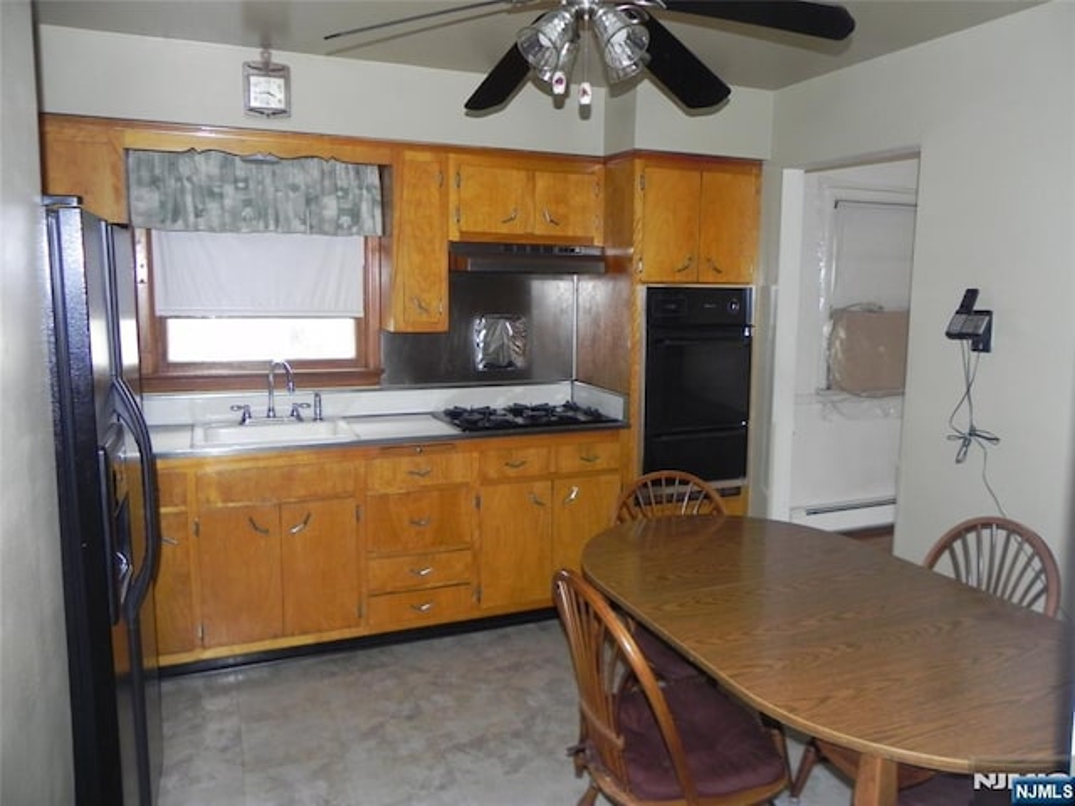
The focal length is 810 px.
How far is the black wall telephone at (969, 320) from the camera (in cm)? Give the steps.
Opposite edges: (972, 287), (972, 351)
Actual span parallel to the image plane: about 22.3 cm
Span in the image = 351 - 287 = 64 px
Depth = focal length * actual span / span in the image = 810 * 22.3 / 64 = 282.2 cm
